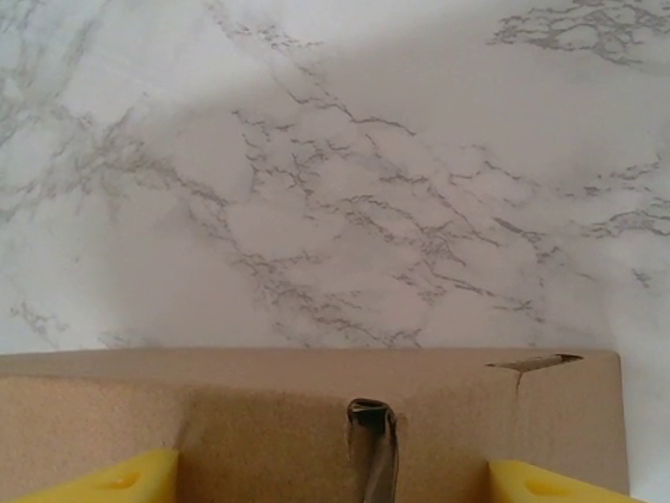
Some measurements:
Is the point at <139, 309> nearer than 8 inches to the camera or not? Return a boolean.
false
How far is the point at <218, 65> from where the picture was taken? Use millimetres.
336 millimetres
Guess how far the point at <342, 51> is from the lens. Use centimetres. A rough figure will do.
28 centimetres
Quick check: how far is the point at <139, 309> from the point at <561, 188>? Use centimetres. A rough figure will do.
27 centimetres
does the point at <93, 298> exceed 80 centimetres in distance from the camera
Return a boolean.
false
